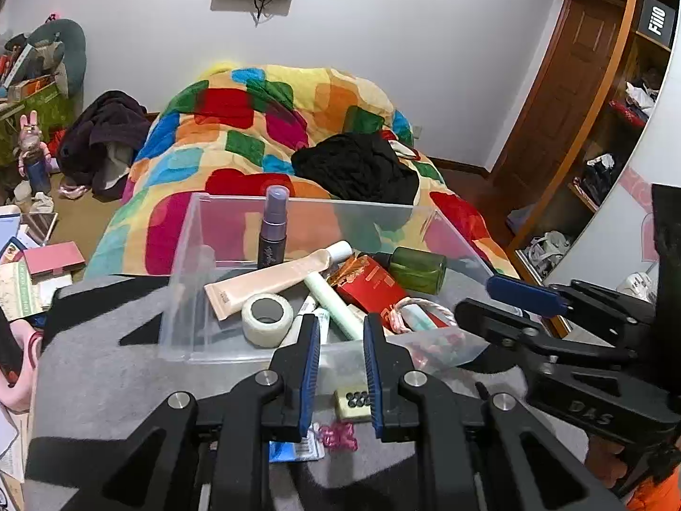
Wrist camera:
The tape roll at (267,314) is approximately 3.9 cm in width.
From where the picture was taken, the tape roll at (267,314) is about 21.3 cm away.
